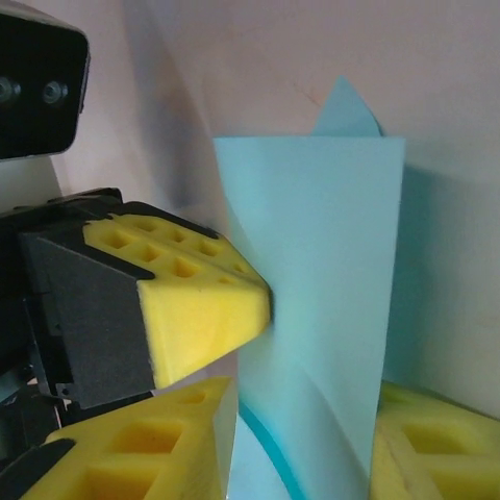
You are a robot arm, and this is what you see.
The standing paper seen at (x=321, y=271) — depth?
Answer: Relative to the camera, the standing paper seen at (x=321, y=271) sits at a depth of 9.9 centimeters.
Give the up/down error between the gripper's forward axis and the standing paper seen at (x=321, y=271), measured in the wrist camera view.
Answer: Viewed through the wrist-mounted camera, the standing paper seen at (x=321, y=271) is displaced vertically from the gripper's boresight by 2.3 centimeters up.
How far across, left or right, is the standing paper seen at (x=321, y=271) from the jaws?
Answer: For the fingers to line up with the standing paper seen at (x=321, y=271), the hand should shift 0.7 centimeters to the right.
